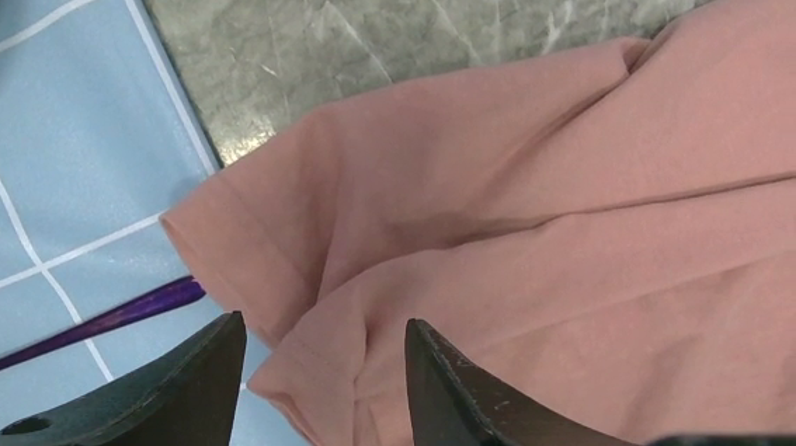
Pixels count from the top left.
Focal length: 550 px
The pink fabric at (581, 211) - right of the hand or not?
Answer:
yes
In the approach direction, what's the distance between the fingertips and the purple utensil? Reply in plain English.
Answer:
In the gripper's forward direction, the gap from the tips to the purple utensil measures 5.5 cm.
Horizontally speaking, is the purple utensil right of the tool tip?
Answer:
no
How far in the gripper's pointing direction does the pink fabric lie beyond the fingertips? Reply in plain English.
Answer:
To be level with the pink fabric, the gripper must still advance 8.7 cm.
